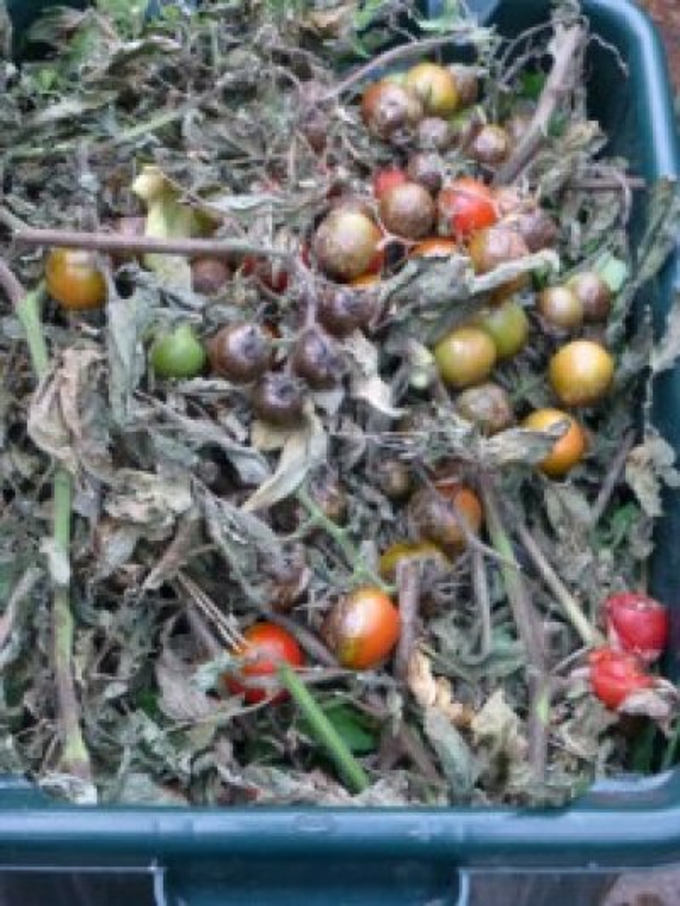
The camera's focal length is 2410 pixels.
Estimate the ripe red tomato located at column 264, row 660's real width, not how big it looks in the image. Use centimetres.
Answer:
2.9 cm
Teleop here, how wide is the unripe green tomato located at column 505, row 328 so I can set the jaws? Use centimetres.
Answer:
2.4 cm
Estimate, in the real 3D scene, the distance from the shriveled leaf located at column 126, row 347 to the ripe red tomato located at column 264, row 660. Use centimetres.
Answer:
15.5 cm
